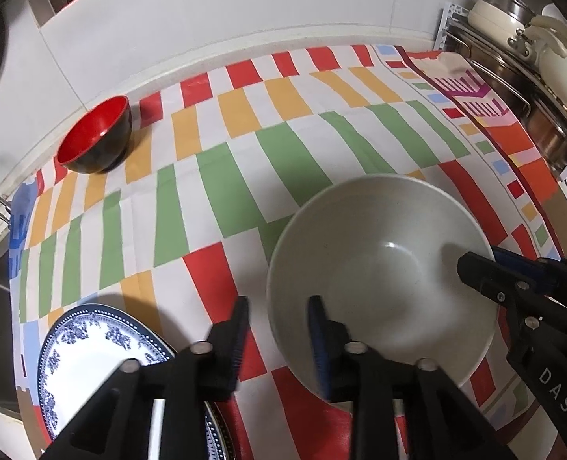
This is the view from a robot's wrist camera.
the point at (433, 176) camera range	20.2 cm
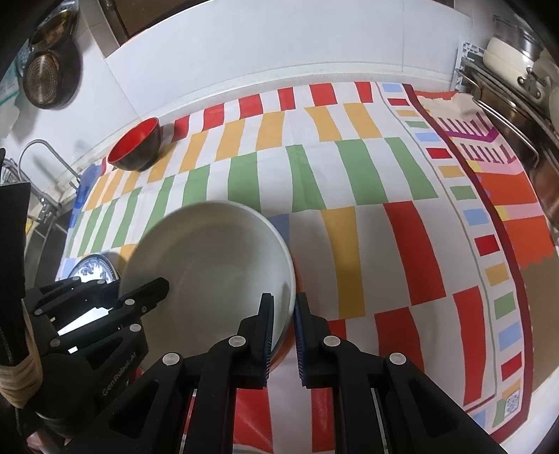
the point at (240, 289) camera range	15.4 cm
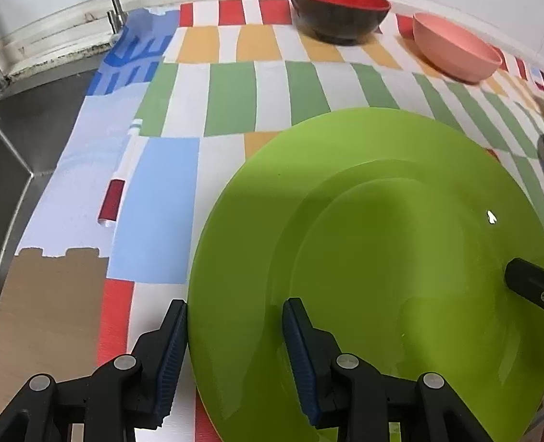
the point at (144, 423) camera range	5.9 cm
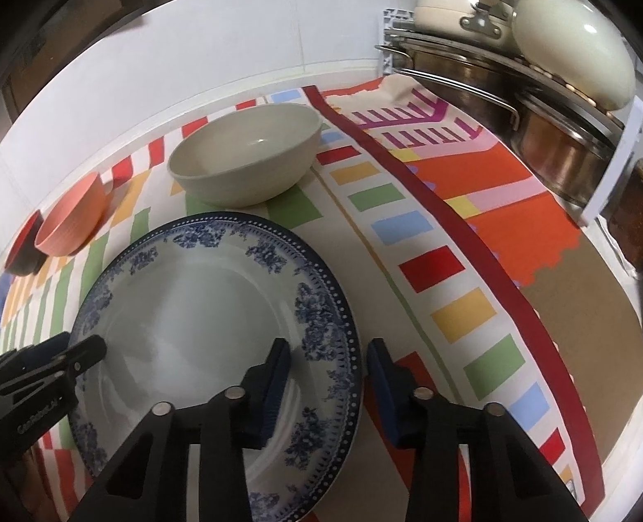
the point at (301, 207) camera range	17.9 cm
